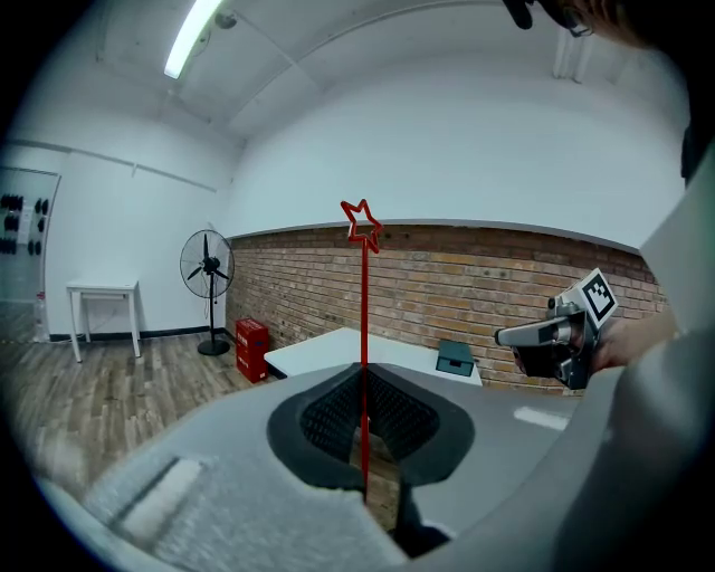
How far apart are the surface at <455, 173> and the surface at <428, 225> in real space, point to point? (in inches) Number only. 12.3
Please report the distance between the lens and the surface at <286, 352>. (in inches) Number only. 25.8
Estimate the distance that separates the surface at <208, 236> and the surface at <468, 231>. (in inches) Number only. 98.8
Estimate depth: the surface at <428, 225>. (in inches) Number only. 35.4
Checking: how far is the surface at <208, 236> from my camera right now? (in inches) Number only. 61.6
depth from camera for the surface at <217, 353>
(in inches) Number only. 62.5
